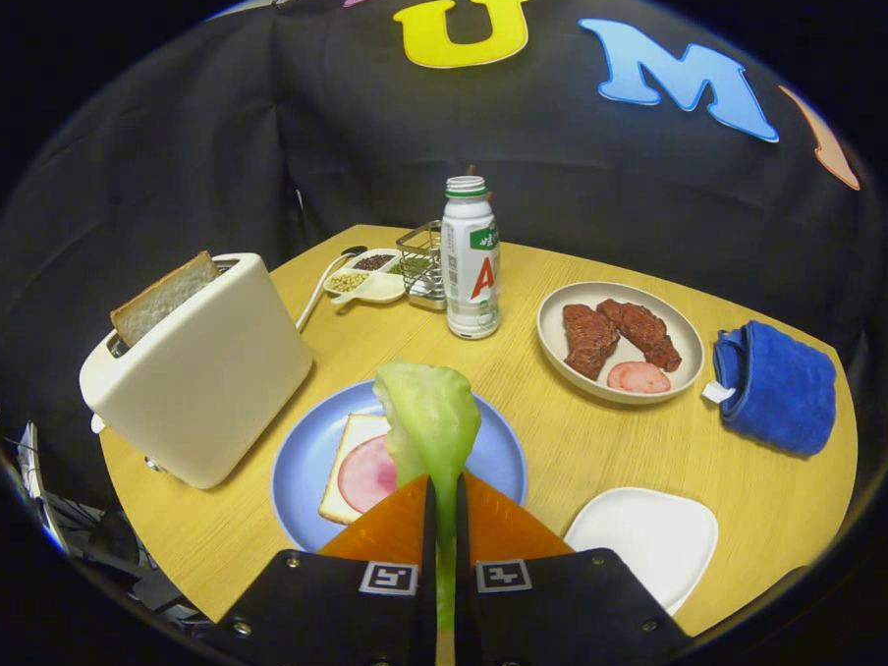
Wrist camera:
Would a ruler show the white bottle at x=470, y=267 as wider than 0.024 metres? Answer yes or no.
Yes.

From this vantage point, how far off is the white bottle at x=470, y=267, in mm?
Approx. 317 millimetres.

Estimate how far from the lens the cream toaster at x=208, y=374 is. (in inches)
Approx. 8.4 inches.

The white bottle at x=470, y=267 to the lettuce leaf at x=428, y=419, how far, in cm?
Approx. 21.4 centimetres.

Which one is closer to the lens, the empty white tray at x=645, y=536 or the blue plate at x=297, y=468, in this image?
The empty white tray.

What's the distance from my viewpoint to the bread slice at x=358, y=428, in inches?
Approx. 8.7 inches.

